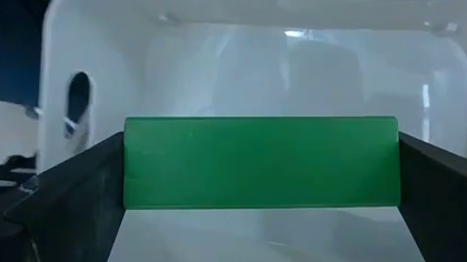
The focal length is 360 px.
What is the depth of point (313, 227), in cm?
19.8
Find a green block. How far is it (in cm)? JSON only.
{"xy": [206, 162], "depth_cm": 9.7}
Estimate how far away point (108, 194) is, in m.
0.086
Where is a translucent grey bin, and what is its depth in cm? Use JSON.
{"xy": [453, 61], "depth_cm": 18.4}
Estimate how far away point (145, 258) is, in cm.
18.6
